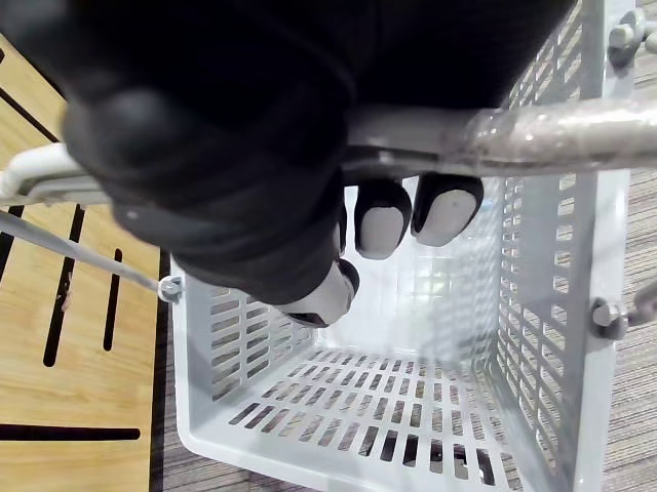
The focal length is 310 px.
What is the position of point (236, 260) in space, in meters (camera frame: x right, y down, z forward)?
(-0.017, 0.001, 0.062)

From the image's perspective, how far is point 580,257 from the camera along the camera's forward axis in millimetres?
146

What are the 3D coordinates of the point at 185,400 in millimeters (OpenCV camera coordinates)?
(-108, 114, 249)

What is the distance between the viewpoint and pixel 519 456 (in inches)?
8.00

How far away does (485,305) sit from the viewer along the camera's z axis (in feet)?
1.142

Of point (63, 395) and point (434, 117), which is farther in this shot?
point (63, 395)

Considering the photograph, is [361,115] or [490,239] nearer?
[361,115]

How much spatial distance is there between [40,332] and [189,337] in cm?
31.9

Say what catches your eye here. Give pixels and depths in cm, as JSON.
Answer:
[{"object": "white plastic basket", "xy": [605, 256], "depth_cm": 13.2}]

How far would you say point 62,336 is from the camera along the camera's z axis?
1.438 feet

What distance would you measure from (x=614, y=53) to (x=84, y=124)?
0.588ft

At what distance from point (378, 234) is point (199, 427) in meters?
0.241

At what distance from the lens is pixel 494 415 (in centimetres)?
25.2

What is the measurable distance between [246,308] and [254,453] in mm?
125

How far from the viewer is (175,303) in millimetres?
250

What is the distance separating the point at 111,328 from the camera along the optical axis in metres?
0.516

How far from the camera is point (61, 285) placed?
455 mm

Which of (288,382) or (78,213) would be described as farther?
(78,213)
